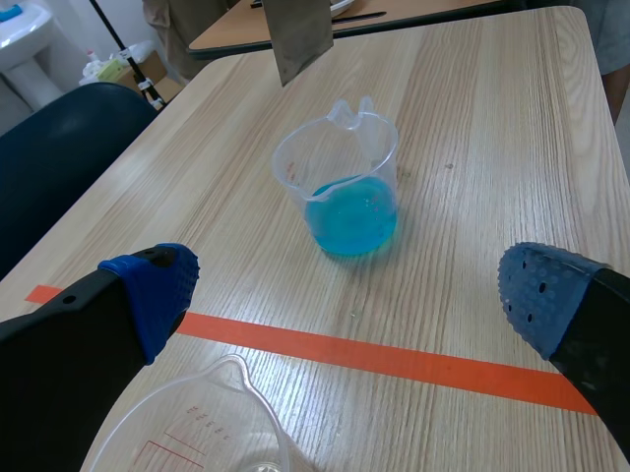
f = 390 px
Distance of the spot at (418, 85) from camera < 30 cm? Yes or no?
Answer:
no
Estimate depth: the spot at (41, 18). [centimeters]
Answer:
186.2 cm
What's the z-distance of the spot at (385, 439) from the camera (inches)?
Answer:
8.8 in
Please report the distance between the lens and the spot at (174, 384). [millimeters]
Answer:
182 mm
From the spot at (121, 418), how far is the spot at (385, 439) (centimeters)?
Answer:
19.2 cm
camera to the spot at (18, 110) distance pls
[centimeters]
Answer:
206.5 cm
